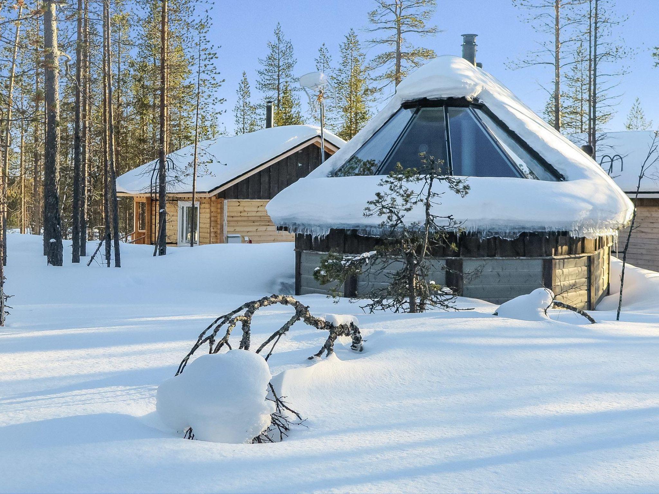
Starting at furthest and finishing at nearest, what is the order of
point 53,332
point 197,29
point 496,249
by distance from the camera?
point 197,29 > point 496,249 > point 53,332

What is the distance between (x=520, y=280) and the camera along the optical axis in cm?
842

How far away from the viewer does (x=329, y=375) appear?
3.07 meters

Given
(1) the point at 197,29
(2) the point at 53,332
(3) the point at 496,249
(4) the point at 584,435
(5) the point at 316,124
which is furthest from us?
(5) the point at 316,124

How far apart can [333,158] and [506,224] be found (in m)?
3.76

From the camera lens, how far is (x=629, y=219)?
9992mm

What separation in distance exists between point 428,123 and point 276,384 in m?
7.78

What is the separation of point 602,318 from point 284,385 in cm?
476

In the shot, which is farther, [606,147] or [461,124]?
[606,147]

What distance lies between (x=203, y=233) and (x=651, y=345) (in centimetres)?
1769

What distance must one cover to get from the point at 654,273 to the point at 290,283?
23.1 feet

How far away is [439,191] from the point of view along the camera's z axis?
26.8ft

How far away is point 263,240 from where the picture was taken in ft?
68.1

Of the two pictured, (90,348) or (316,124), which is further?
(316,124)

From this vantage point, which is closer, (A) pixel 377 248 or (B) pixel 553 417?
(B) pixel 553 417

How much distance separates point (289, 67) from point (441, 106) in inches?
1180

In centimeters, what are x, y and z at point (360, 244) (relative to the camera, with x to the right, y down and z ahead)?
(47, -4, 859)

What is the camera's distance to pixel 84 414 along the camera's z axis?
2447 millimetres

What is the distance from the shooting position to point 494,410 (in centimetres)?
268

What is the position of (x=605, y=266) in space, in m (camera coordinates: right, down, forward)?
(5.28, 0.38, 10.87)

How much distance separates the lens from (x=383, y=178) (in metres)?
8.59

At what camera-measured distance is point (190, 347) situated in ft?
13.3

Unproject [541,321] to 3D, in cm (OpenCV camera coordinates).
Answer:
(172, 61, 462)
